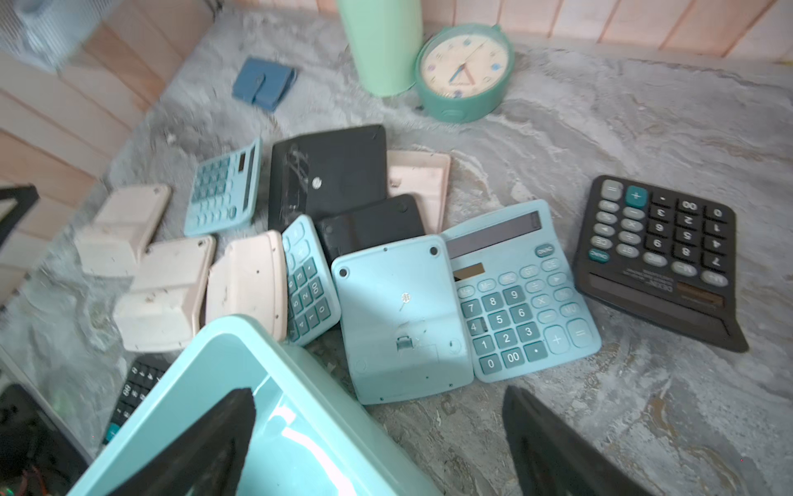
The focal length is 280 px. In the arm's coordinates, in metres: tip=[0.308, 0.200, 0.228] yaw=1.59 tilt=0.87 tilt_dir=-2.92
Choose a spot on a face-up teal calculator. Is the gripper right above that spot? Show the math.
Face-up teal calculator: at (530, 324)
Spot straight below the gripper: (426, 379)
Error right in the picture ≈ 0.102 m
Error up in the picture ≈ 0.047 m
Picture right, in the arm's axes = (cos(yaw), sin(yaw)) = (cos(1.59), sin(1.59)) = (-0.019, 1.000)
Picture up, in the arm's axes = (-sin(yaw), cos(yaw)) = (-1.000, -0.019)
Move = error right × picture right + error up × picture up = 0.102 × (-0.019, 1.000) + 0.047 × (-1.000, -0.019) = (-0.049, 0.101) m
Goal = tip + move = (0.308, 0.200) + (-0.049, 0.101) = (0.259, 0.301) m
Length of the move = √((-0.049)² + 0.101²) = 0.112 m
Lined up (within 0.02 m)? 0.112 ≥ 0.02, so no
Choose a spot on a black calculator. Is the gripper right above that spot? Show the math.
Black calculator: at (654, 264)
Spot straight below the gripper: (426, 379)
Error right in the picture ≈ 0.213 m
Error up in the picture ≈ 0.095 m
Picture right, in the arm's axes = (cos(yaw), sin(yaw)) = (cos(1.59), sin(1.59)) = (-0.019, 1.000)
Picture up, in the arm's axes = (-sin(yaw), cos(yaw)) = (-1.000, -0.019)
Move = error right × picture right + error up × picture up = 0.213 × (-0.019, 1.000) + 0.095 × (-1.000, -0.019) = (-0.099, 0.211) m
Goal = tip + move = (0.308, 0.200) + (-0.099, 0.211) = (0.209, 0.411) m
Length of the move = √((-0.099)² + 0.211²) = 0.233 m
Lined up (within 0.02 m)? 0.233 ≥ 0.02, so no
